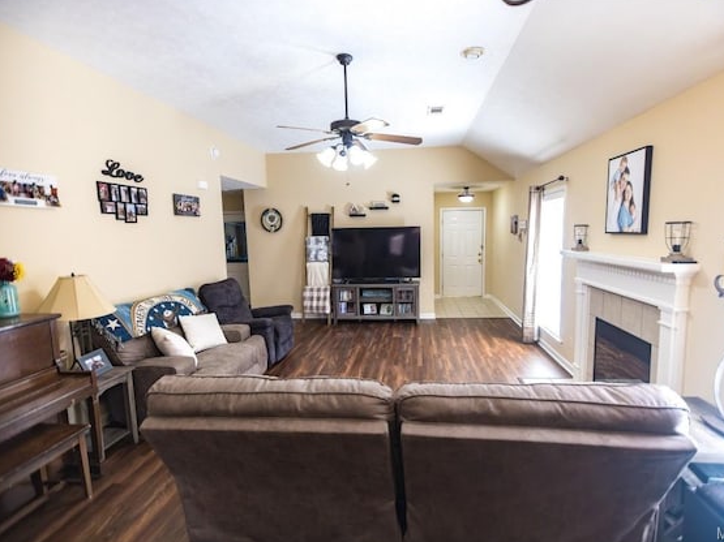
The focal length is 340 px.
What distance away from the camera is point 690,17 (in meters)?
1.56

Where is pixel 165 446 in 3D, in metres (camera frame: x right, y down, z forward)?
(-0.74, 0.66, 1.35)

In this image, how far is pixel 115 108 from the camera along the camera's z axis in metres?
3.06

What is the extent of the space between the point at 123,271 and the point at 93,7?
1930mm

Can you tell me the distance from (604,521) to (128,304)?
11.4 ft

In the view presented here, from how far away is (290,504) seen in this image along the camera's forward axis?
1.40 m

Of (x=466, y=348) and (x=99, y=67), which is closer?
(x=99, y=67)

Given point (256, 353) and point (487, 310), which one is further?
point (487, 310)

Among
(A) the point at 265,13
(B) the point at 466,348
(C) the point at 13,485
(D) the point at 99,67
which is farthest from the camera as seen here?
(B) the point at 466,348

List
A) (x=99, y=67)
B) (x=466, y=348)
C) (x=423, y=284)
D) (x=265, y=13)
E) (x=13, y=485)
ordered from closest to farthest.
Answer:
1. (x=13, y=485)
2. (x=265, y=13)
3. (x=99, y=67)
4. (x=466, y=348)
5. (x=423, y=284)

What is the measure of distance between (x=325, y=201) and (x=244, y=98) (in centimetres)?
244

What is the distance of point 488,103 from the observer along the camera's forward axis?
3499mm

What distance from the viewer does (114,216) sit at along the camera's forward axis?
3065 mm

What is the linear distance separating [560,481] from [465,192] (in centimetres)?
632

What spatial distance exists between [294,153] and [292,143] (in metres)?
0.45

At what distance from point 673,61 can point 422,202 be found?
3863mm

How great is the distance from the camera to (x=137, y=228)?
332 cm

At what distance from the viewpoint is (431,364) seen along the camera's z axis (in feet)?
12.8

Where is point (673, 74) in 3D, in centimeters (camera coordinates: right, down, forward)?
(187, -117, 193)

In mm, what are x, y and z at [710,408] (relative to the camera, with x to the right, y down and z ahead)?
(1887, 744, 1729)

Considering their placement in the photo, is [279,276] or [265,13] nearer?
[265,13]

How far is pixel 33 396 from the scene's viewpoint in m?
1.88

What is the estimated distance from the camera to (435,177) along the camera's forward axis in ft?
18.2
